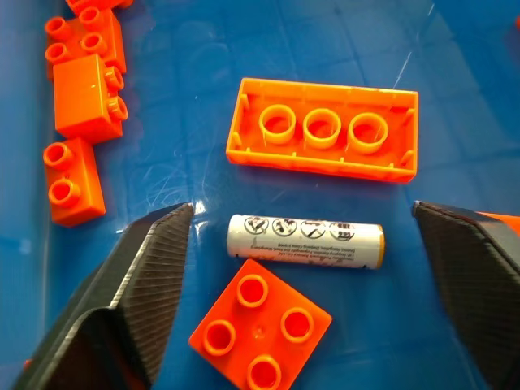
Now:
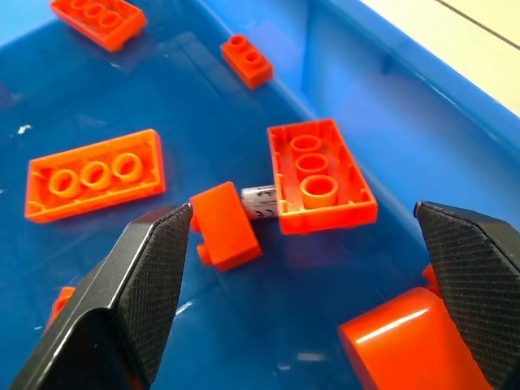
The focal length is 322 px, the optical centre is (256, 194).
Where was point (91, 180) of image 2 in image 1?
[312, 128]
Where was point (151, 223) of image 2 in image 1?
on the gripper
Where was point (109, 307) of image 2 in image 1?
on the gripper
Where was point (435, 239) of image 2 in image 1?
on the gripper
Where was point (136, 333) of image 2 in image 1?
on the gripper
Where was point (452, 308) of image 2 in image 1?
on the gripper
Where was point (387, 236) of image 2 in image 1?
out of view
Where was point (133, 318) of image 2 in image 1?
on the gripper
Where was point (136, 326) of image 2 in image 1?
on the gripper
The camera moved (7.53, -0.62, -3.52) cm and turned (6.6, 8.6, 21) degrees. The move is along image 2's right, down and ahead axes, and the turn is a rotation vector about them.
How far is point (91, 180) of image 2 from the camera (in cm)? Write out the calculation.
Match in image 1: (312, 128)
Lens distortion: small
Corrected for the turn = (312, 128) rotated by (-6.6, -8.6, -21) degrees = (244, 159)
Parallax in x = 244 - 91 = 153 px
Pixels from centre = 244 - 256 = -12 px
Depth = (focal length * move right - pixels from centre * move ahead) / parallax = (322 * 7.53 - (-12) * (-3.52)) / 153 = (2424.66 - 42.24) / 153 = 2382.42 / 153 = 15.6 cm
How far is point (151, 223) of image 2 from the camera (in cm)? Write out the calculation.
Match in image 1: it moves with the camera, so can't triangulate
Depth: about 7.7 cm
